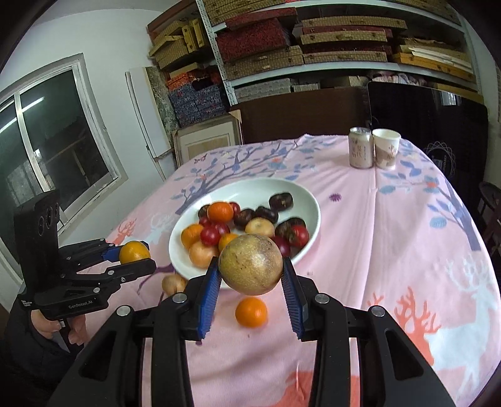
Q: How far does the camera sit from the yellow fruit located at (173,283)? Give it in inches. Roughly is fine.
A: 10 in, roughly.
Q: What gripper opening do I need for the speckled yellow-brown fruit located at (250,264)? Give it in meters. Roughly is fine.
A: 0.04 m or so.
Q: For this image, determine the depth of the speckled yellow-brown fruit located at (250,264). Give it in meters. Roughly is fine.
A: I'd estimate 0.10 m.
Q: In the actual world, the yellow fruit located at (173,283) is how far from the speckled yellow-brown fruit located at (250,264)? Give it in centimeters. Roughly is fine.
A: Around 19 cm, point to point.
